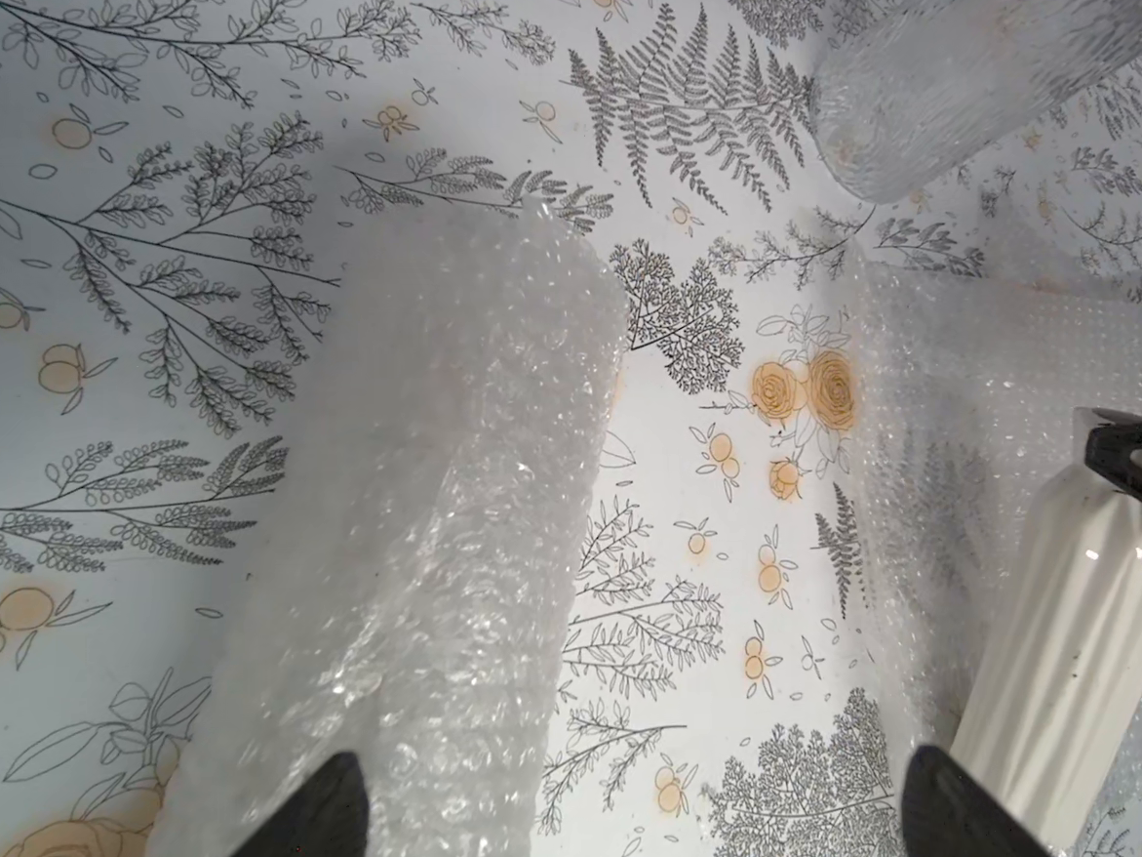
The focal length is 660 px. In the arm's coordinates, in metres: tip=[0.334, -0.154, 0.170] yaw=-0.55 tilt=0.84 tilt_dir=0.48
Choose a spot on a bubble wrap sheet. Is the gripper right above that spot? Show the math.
Bubble wrap sheet: pixel (984, 357)
Spot straight below the gripper: (471, 692)
Offset right in the picture: about 0.332 m
Offset up in the picture: about 0.143 m
Picture right, in the arm's axes = (cos(yaw), sin(yaw)) = (cos(-0.55), sin(-0.55)) = (0.853, -0.523)
Picture up, in the arm's axes = (-sin(yaw), cos(yaw)) = (0.523, 0.853)
Move = offset right * picture right + offset up * picture up = 0.332 * (0.853, -0.523) + 0.143 * (0.523, 0.853) = (0.358, -0.052) m
Goal = tip + move = (0.334, -0.154) + (0.358, -0.052) = (0.692, -0.206) m
Length of the move = sqrt(0.358^2 + (-0.052)^2) = 0.362 m
Lined up (within 0.02 m)? 0.362 >= 0.02, so no
